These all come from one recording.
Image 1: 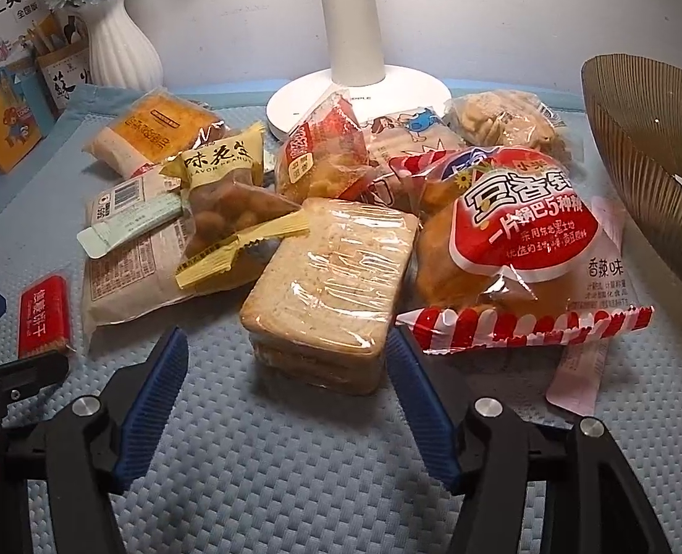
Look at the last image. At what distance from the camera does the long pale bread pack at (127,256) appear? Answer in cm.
17.4
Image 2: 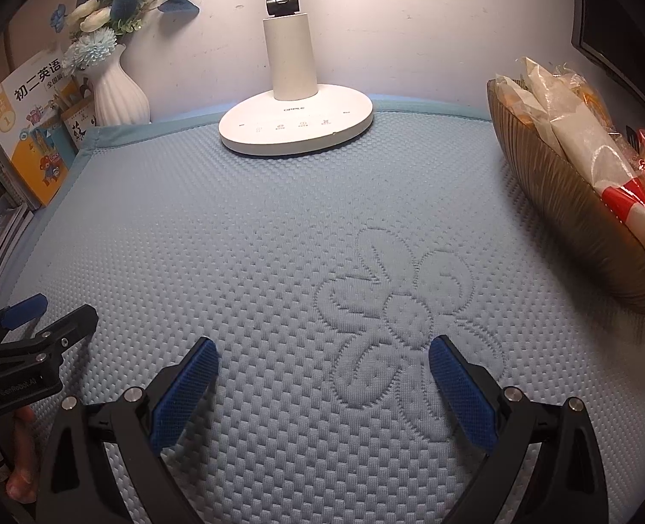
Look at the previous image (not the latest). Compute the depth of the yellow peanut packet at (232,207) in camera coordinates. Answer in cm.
16.2
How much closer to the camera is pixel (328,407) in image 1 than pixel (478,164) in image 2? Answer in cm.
3.7
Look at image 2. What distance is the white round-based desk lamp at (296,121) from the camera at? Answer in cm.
21.0
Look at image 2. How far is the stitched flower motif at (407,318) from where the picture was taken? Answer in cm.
11.7
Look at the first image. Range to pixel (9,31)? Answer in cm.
28.2
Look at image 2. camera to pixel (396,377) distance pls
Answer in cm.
10.2
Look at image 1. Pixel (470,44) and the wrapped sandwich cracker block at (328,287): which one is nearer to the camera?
wrapped sandwich cracker block at (328,287)
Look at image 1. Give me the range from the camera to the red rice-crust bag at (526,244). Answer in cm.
12.2
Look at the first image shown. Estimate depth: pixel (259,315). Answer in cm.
13.6
